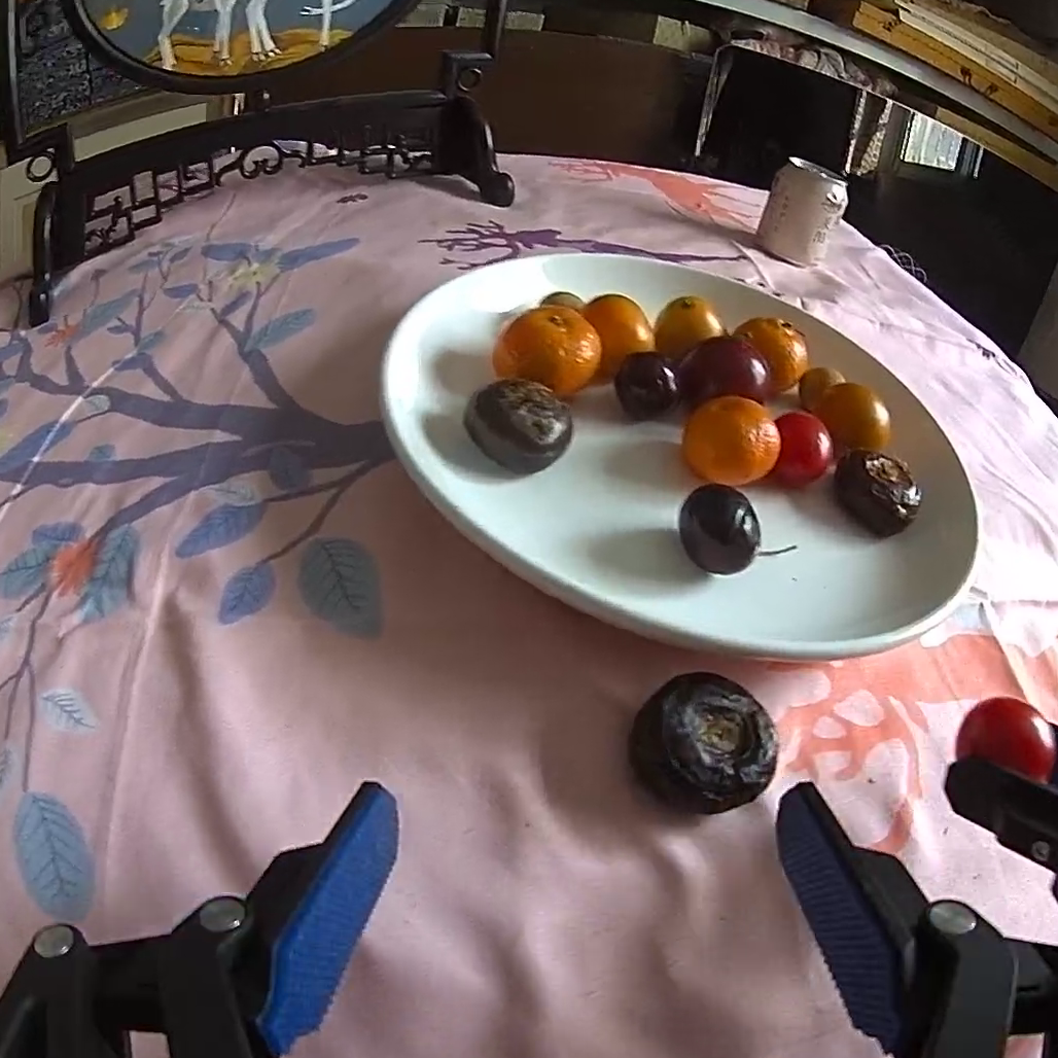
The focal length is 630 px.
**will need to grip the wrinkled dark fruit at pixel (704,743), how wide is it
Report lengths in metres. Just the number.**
0.04

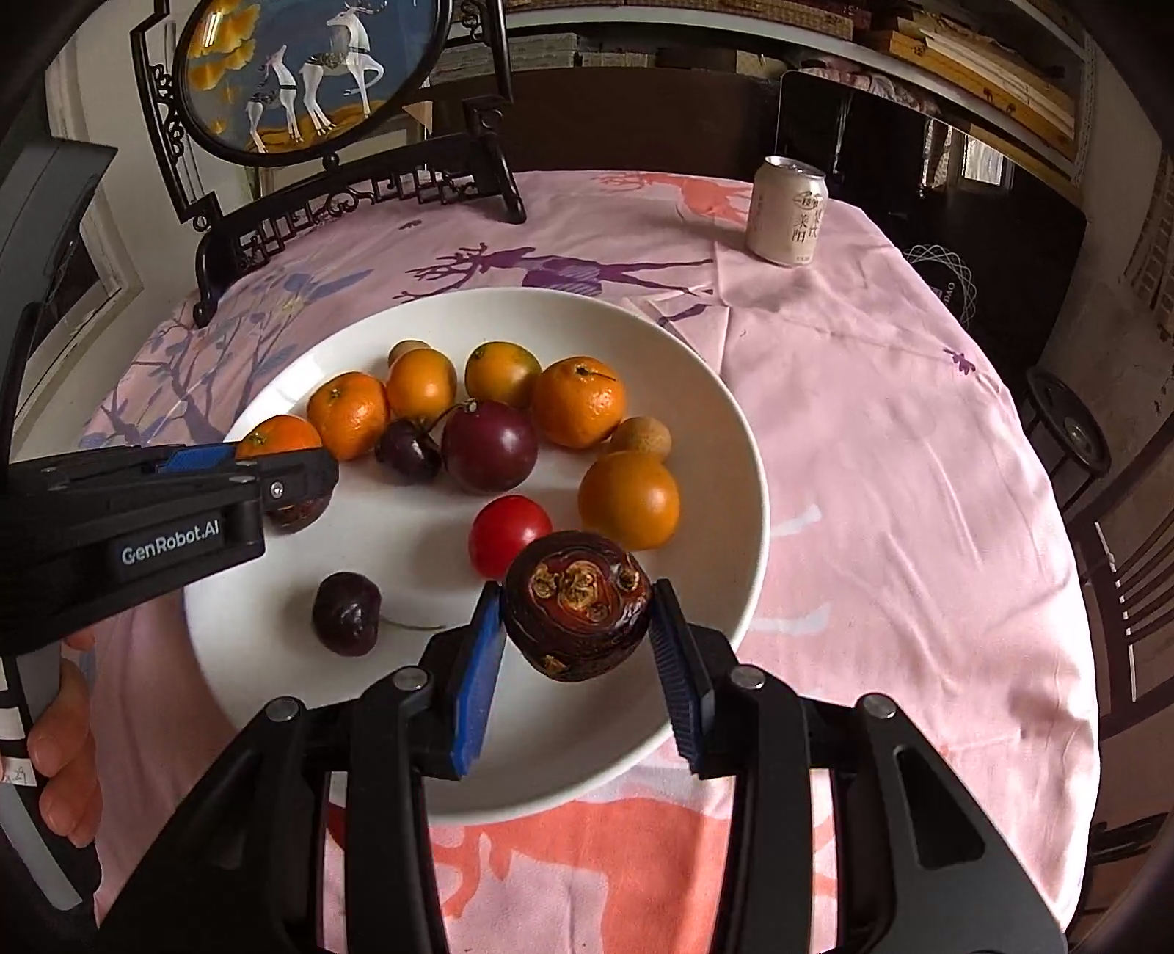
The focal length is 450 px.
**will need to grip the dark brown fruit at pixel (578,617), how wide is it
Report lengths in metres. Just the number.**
0.04

